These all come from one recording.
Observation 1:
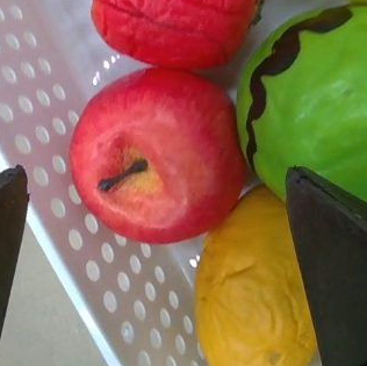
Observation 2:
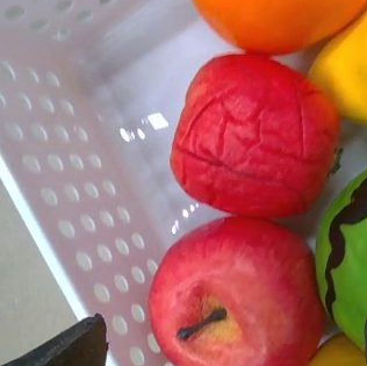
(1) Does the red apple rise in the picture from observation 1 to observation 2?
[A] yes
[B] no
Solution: B
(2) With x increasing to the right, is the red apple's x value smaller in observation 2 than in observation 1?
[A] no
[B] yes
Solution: A
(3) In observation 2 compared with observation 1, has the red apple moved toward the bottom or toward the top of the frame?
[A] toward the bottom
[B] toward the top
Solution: A
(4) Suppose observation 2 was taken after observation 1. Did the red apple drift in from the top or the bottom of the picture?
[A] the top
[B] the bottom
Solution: A
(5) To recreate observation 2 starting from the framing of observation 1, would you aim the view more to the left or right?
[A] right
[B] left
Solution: B
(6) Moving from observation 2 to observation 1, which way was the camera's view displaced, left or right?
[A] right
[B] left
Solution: A
